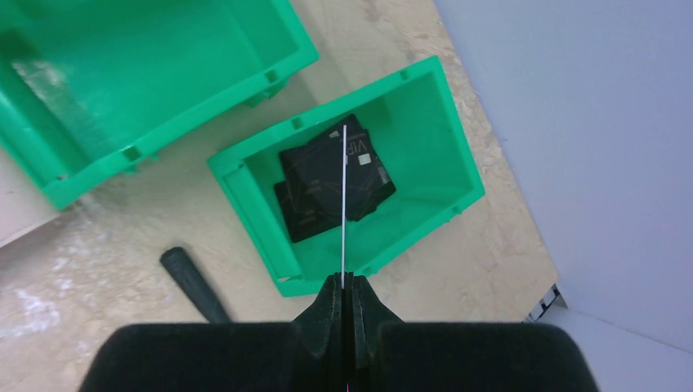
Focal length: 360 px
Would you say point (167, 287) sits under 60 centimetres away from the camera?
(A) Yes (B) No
(A) Yes
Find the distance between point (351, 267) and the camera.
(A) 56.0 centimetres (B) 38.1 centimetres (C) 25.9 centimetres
(C) 25.9 centimetres
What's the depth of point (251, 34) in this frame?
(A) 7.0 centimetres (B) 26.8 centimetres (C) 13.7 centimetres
(B) 26.8 centimetres
